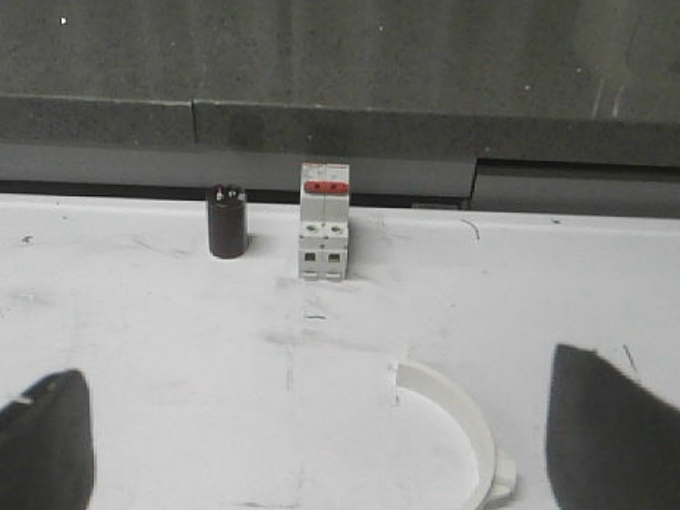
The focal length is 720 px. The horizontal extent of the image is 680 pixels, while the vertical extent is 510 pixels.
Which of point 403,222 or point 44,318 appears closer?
point 44,318

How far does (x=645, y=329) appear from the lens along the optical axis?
20.09 inches

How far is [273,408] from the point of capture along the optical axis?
0.440m

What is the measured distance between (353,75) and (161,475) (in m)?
0.344

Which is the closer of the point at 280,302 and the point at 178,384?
the point at 178,384

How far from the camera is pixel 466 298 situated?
0.525 metres

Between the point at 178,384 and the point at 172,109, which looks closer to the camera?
the point at 178,384

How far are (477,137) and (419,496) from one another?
0.275 meters

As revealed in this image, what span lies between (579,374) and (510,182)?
0.508m

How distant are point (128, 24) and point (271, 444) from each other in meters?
0.426

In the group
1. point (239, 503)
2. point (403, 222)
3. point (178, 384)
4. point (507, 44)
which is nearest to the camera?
point (239, 503)

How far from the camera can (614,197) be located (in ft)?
1.993

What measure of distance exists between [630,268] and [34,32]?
1.768ft

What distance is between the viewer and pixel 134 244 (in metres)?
0.553

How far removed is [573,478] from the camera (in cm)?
11.3

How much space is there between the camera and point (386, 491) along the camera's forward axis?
402mm

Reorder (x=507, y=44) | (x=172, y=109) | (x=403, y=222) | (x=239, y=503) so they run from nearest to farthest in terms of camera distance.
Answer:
(x=239, y=503)
(x=172, y=109)
(x=403, y=222)
(x=507, y=44)

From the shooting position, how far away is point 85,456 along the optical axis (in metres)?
0.113

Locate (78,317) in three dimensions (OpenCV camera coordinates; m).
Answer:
(-0.179, 0.042, 0.490)

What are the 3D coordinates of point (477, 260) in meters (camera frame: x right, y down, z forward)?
(0.105, 0.004, 0.559)

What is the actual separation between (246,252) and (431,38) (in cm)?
26.9

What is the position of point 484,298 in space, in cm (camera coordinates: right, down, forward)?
(10.4, 3.1, 52.6)

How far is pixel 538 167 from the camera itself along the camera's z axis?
1.963 feet
